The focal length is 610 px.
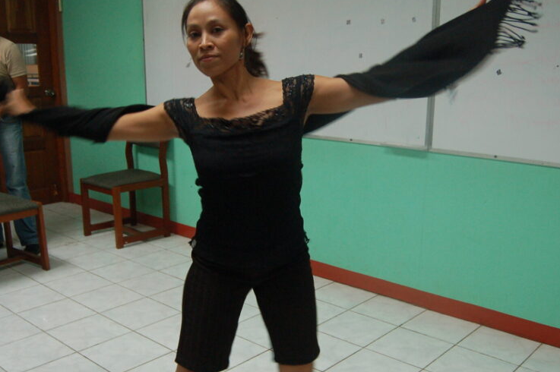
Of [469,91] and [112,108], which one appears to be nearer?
[112,108]

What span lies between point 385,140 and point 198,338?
6.49 feet

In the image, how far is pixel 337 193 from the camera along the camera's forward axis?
3644 mm

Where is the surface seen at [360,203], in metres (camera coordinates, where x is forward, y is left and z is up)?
(3.53, -0.47, -0.10)

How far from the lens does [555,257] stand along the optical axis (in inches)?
110

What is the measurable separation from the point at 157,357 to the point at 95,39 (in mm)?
3228

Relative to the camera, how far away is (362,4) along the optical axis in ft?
10.9

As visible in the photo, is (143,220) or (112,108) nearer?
(112,108)

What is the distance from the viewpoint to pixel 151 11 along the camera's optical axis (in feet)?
15.0

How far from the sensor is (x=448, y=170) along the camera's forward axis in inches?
122

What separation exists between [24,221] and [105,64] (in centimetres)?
158

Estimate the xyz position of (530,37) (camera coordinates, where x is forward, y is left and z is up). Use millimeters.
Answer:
(2718, -1128, 668)

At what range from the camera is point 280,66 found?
3799mm

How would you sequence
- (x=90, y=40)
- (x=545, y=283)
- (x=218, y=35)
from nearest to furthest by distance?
1. (x=218, y=35)
2. (x=545, y=283)
3. (x=90, y=40)

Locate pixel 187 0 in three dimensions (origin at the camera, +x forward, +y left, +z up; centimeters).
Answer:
(424, 64, 129)

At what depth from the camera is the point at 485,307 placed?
308 centimetres

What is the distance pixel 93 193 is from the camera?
5.50 m

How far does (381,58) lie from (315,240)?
1203mm

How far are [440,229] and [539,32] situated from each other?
1.09 metres

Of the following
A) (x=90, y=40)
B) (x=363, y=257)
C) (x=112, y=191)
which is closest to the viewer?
(x=363, y=257)

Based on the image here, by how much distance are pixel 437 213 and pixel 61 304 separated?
2133mm

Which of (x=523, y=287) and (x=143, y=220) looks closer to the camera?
(x=523, y=287)

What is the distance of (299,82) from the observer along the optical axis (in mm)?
1627
